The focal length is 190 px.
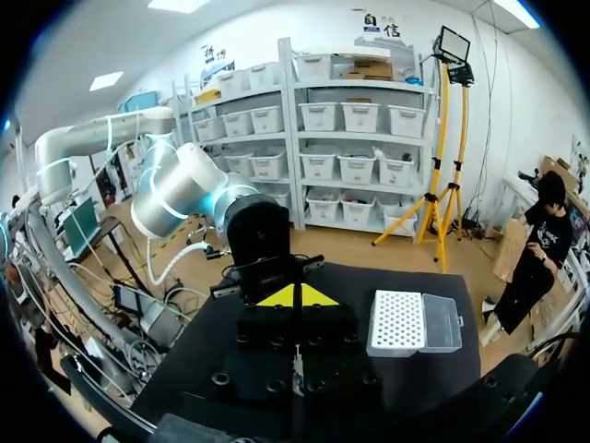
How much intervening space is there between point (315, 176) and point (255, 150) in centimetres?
71.9

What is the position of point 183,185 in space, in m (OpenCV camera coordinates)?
(-0.171, -0.044, 0.252)

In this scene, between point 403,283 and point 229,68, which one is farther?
point 229,68

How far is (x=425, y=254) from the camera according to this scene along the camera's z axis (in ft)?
4.825

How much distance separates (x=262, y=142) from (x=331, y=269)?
1.852 metres

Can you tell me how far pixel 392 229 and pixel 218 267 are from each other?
155.7cm

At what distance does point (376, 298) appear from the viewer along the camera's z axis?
0.341 metres

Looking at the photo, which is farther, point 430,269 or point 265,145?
point 265,145

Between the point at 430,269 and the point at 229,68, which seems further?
the point at 229,68

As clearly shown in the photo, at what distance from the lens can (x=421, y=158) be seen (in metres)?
1.540

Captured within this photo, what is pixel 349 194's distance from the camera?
1869 mm

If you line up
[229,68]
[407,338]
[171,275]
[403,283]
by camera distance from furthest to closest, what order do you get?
[229,68], [171,275], [403,283], [407,338]

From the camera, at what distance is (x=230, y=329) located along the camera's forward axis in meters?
0.367

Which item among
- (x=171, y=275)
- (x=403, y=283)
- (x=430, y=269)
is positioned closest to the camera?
(x=403, y=283)

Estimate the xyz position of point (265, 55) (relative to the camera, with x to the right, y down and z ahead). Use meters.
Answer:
(-0.373, -1.763, 1.594)

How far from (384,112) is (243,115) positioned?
4.200 feet

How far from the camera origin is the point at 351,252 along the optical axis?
1.630 m

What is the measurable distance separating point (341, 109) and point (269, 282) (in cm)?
155.0

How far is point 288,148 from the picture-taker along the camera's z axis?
158.1cm

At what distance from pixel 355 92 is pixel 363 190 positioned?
96.4 cm

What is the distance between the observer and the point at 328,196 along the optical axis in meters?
1.847

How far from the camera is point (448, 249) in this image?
1.470m

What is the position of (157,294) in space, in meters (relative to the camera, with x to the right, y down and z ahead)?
(-1.244, 0.697, 1.270)
